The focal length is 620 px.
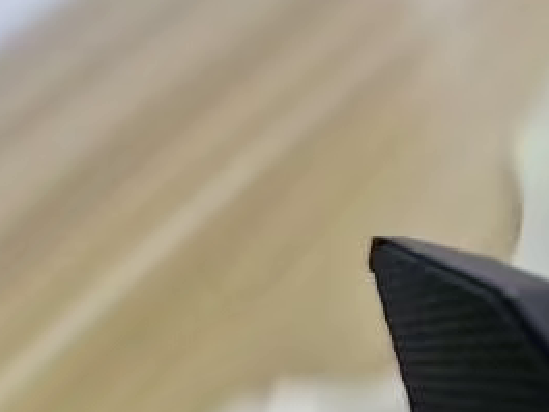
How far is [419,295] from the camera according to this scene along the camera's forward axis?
0.092 metres

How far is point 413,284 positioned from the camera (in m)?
0.093

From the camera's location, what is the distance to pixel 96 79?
0.479 meters

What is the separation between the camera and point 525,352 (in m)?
0.070

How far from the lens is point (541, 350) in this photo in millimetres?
68

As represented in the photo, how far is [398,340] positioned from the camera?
9.9 cm

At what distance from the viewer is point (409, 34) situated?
1.209ft

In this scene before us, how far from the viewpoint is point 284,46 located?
408 millimetres
